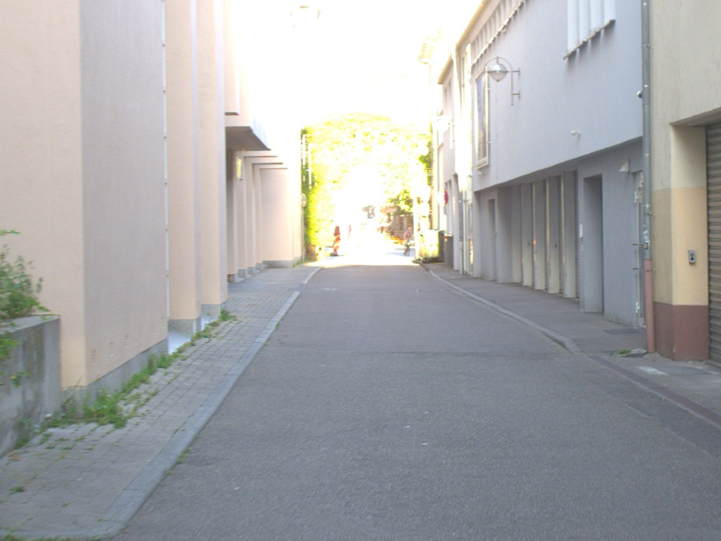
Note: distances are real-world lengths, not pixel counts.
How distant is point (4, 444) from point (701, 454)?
16.3 feet

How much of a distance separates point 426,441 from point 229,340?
32.3 feet

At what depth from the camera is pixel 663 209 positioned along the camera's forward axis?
21.7m

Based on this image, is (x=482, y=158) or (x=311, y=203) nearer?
(x=482, y=158)

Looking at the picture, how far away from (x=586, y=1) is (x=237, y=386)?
1556cm

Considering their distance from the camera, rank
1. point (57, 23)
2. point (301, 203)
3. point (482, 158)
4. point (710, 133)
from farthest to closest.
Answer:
point (301, 203), point (482, 158), point (710, 133), point (57, 23)

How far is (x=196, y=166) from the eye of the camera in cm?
2268

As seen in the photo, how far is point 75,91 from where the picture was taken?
13071 millimetres

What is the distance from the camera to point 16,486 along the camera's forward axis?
9.56m

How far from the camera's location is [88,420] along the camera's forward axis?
12.8m

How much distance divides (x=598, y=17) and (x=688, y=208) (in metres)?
8.63

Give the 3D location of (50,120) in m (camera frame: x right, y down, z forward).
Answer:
(-2.37, -1.14, 13.08)

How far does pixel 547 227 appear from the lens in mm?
43735

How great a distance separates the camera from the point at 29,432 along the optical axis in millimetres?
11370

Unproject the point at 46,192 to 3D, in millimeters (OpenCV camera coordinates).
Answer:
(-2402, -591, 13068)

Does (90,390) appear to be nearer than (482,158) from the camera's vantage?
Yes

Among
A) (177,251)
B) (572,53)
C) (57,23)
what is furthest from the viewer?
(572,53)

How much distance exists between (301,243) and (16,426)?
54.6 meters

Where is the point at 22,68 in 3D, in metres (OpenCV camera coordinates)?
(-2.58, -1.53, 13.04)

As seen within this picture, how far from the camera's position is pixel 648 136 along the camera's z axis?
2350 centimetres

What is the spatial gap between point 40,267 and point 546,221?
1239 inches

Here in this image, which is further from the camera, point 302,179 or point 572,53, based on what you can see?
point 302,179

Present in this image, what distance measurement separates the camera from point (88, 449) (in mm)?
11344
